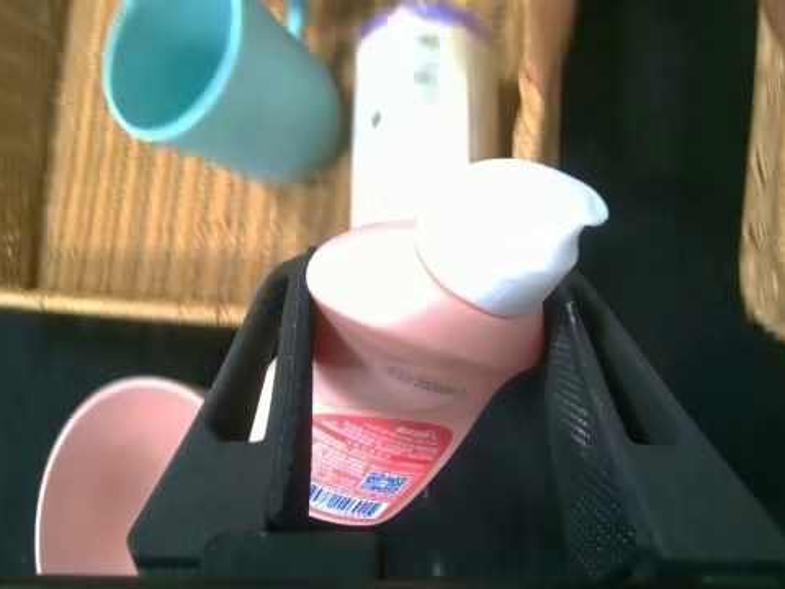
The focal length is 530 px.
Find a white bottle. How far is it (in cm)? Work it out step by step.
Pixel: (421, 98)
Edges: (354, 114), (496, 117)
Apparent span = √((496 − 354)² + (117 − 114)²) = 142 px
Actual span ≈ 6.0 cm
Distance = focal length × actual span / apparent span = 530 × 6.0 / 142 = 22.4 cm
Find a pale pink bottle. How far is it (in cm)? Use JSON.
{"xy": [404, 360], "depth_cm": 9.7}
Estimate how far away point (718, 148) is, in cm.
22.1
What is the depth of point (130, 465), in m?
0.303
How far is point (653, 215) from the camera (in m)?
0.230
